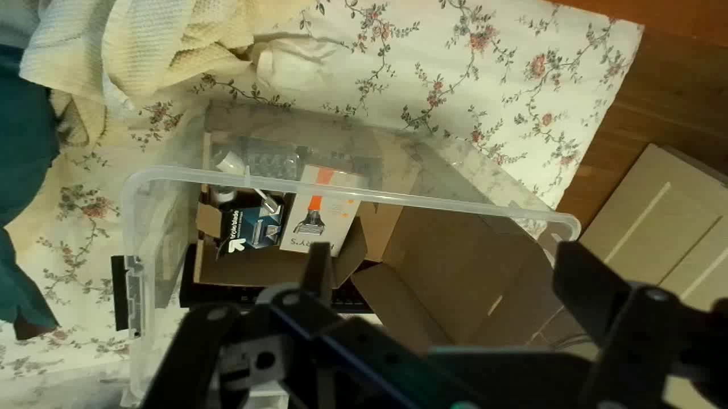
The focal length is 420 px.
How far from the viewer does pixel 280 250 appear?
31.39 inches

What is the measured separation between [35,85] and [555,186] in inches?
34.53

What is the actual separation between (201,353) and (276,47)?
56.2cm

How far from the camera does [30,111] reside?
1.615 ft

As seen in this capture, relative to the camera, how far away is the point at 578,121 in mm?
788

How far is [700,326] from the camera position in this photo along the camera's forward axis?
11.2 cm

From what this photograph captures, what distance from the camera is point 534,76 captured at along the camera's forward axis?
71.4 cm

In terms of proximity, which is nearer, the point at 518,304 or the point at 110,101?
the point at 110,101

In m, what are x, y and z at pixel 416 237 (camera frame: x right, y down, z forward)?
(0.091, 0.054, 0.761)

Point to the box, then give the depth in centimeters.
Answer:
[450,284], 68.0 centimeters

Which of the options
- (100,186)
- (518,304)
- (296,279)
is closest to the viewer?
(518,304)

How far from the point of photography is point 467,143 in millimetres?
753

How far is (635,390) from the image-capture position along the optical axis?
0.243ft

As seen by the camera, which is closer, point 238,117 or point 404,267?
point 238,117

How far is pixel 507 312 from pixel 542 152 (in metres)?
0.379

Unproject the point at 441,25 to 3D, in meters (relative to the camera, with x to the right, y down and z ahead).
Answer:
(0.114, -0.274, 0.628)

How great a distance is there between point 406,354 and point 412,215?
2.251 feet

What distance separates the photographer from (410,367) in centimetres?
8.2
